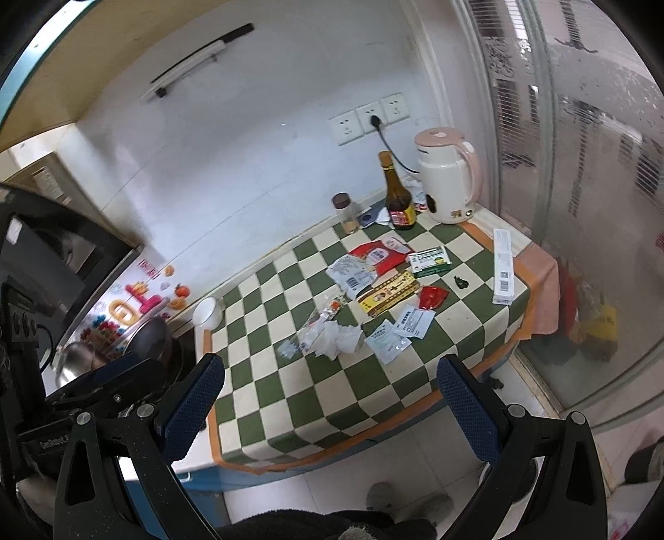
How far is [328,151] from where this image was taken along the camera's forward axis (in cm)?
71.7

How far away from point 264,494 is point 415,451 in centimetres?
87.2

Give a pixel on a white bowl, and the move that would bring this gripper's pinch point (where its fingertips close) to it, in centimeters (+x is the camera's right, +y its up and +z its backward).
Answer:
(208, 312), offset (-42.8, -6.8, -70.9)

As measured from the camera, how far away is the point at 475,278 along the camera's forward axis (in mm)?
556

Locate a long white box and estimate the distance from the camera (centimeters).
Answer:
(503,266), 50.0 centimeters

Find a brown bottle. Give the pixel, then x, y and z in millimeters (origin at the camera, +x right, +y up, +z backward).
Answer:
(399, 200), at (196, 232, -685)

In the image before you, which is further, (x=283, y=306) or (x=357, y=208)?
(x=357, y=208)

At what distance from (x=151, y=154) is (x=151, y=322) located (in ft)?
1.985

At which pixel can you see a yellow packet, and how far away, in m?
[386,293], 0.620 m

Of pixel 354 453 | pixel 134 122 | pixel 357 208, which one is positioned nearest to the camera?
pixel 134 122

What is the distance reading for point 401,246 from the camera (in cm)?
71.8

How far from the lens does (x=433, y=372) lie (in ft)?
1.658

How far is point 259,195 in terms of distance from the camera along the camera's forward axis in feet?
2.451

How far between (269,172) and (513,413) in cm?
78.3

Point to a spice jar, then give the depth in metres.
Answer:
[347, 212], 0.789 metres

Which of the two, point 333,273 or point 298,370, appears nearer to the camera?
point 298,370

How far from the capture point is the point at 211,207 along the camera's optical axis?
71.6cm

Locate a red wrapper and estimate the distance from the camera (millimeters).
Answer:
[432,297], 574 millimeters

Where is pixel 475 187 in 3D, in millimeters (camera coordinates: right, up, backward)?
(370, 241, -546)

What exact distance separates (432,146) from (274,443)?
79.9 cm

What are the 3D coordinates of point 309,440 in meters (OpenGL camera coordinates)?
(-0.047, -0.369, -0.525)

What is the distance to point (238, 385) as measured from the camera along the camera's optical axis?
0.648m

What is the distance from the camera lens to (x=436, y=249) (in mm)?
640
